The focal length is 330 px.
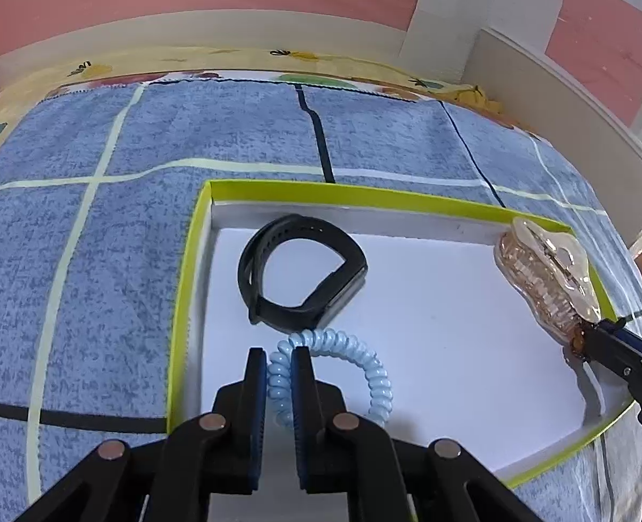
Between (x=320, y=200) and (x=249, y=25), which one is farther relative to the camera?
(x=249, y=25)

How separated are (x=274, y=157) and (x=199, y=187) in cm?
5.8

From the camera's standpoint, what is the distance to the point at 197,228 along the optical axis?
13.8 cm

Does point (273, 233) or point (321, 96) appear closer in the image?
point (273, 233)

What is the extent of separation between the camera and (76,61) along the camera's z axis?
31.92 inches

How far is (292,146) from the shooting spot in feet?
0.75

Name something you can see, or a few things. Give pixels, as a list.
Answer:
- light blue coil hair tie (335, 365)
- black fitness band (300, 274)
- pineapple-print sheet (6, 105)

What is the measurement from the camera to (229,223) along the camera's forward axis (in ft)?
0.55

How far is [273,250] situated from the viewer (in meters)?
0.17

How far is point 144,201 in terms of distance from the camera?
0.17 meters

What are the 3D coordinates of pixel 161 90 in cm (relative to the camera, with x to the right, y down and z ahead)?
(-14.5, -16.4, 25.5)

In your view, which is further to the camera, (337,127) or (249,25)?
(249,25)

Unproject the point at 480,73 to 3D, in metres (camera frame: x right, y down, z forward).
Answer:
(0.670, -0.752, 1.065)

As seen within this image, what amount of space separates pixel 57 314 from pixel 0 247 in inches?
2.99

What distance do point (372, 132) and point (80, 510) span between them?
0.944 feet

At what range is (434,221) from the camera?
195mm

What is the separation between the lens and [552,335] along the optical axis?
0.592 feet

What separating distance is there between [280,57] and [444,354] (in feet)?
3.86
